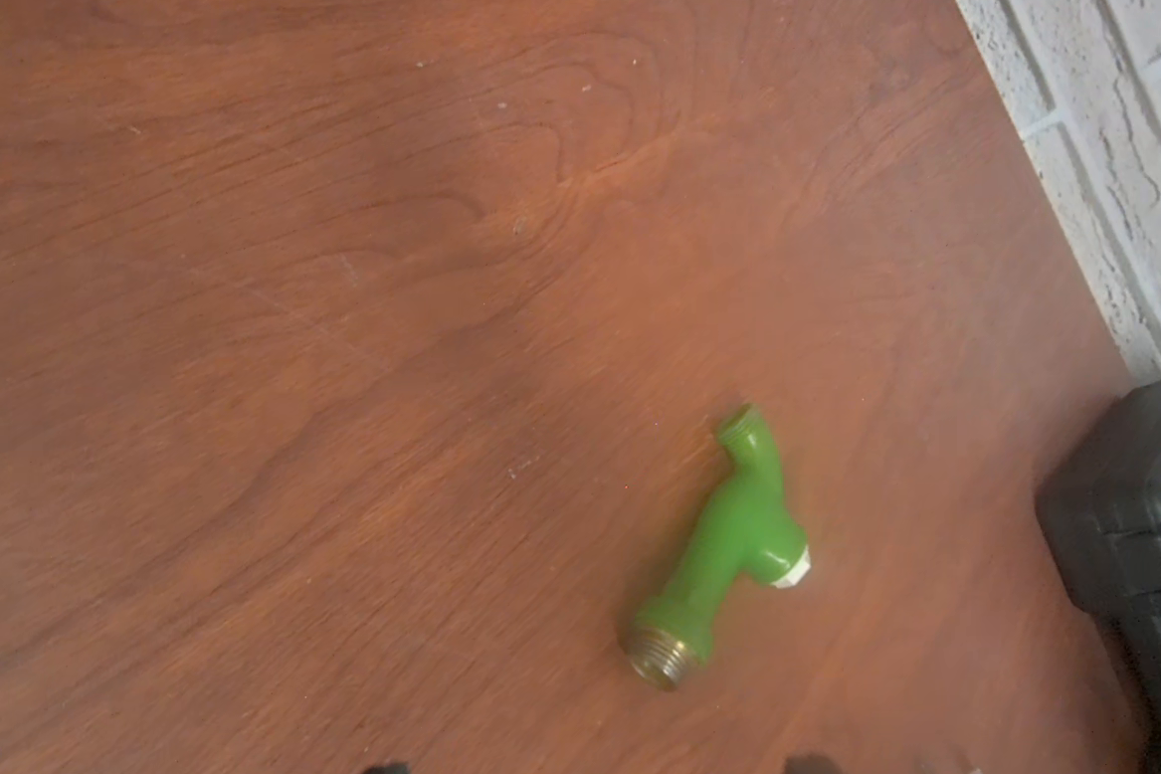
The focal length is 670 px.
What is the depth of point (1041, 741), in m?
0.348
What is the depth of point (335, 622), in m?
0.186
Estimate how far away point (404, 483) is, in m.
0.203
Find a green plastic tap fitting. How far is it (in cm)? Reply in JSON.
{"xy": [746, 540], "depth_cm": 24.1}
